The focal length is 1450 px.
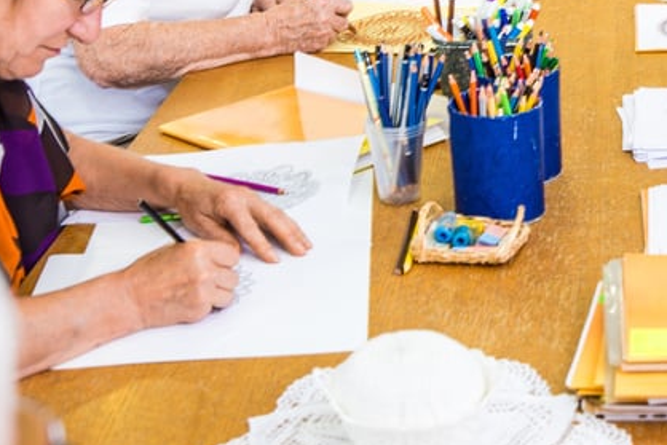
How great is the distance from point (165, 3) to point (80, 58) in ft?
0.74

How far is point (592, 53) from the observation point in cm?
211

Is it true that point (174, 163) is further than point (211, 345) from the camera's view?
Yes

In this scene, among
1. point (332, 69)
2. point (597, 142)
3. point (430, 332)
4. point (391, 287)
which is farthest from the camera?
point (332, 69)

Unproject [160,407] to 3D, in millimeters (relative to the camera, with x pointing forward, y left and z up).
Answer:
(1367, 154, -166)

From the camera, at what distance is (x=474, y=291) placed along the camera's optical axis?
1.50 m

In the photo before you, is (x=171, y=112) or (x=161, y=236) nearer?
(x=161, y=236)

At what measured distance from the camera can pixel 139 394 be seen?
139 cm

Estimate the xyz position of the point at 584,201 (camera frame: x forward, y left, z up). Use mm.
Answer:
(1665, -290, 23)

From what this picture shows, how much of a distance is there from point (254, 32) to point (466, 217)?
2.40 ft

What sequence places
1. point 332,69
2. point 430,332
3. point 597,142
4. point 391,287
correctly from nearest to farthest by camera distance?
point 430,332 < point 391,287 < point 597,142 < point 332,69

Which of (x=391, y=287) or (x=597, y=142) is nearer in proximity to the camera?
(x=391, y=287)

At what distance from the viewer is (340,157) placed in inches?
71.8

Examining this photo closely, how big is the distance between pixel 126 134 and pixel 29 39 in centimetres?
70

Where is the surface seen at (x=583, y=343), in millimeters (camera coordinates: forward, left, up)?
(1340, -230, -113)

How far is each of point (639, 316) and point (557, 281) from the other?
22 cm

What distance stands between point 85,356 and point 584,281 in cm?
50

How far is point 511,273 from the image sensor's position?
60.0 inches

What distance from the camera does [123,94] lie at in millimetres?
2348

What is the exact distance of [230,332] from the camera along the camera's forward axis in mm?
1474

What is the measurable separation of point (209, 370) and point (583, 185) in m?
0.53

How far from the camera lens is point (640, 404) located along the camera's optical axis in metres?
1.25

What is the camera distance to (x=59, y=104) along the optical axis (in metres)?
2.33
